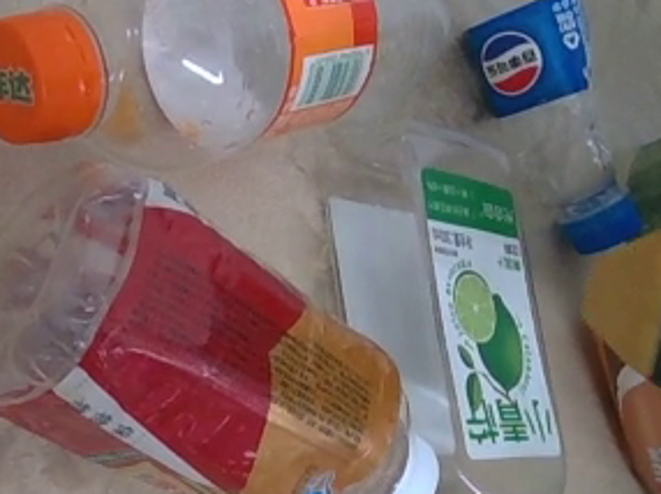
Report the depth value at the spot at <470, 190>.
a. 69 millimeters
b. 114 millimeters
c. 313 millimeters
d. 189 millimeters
c
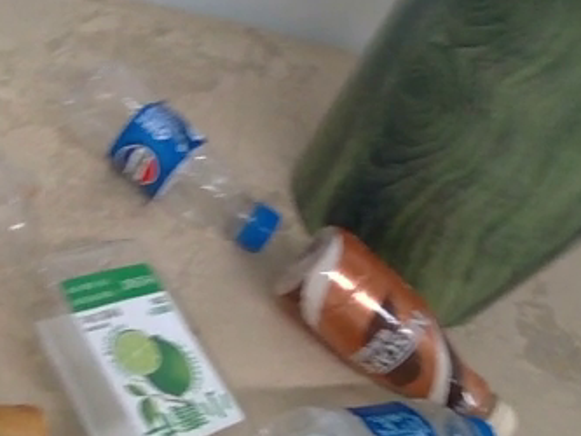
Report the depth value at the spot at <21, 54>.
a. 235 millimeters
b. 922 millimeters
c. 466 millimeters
c
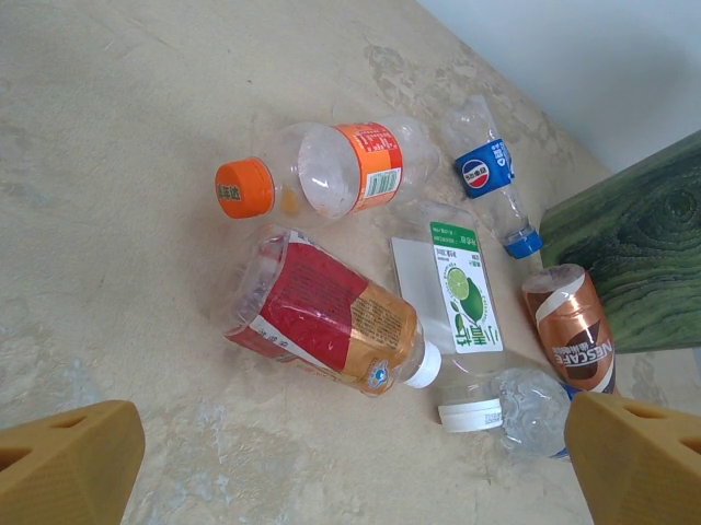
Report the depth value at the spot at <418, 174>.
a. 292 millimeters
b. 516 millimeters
a
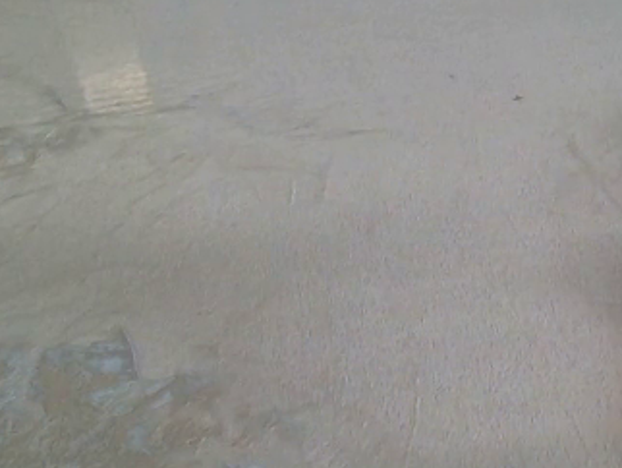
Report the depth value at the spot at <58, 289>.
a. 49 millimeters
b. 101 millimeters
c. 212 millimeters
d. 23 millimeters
c
